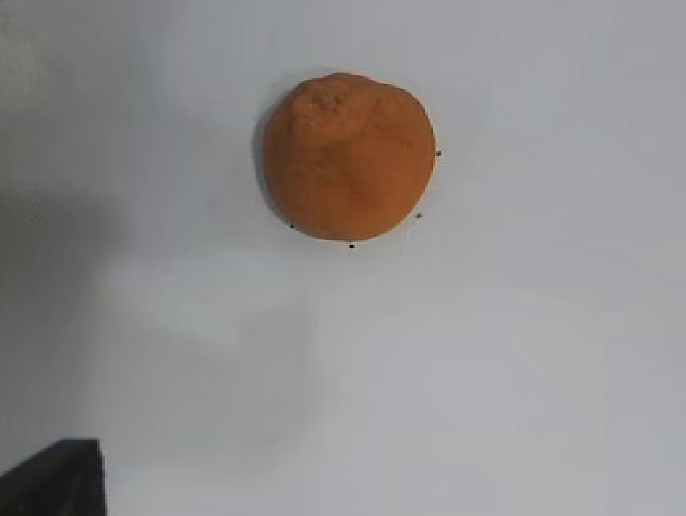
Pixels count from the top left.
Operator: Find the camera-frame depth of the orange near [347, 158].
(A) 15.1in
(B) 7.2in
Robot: A
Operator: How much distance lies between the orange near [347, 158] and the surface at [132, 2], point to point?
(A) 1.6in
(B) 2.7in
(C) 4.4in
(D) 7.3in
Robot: D
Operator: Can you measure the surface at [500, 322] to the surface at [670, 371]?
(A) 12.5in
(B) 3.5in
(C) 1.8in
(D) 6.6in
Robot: B
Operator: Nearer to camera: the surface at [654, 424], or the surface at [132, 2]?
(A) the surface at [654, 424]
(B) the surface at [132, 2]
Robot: A
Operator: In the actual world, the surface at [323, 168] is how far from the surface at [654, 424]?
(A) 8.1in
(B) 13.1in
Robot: A
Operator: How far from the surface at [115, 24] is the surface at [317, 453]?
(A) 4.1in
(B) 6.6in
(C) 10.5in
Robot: C
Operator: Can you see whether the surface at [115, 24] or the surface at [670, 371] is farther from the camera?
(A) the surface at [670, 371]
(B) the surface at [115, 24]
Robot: B
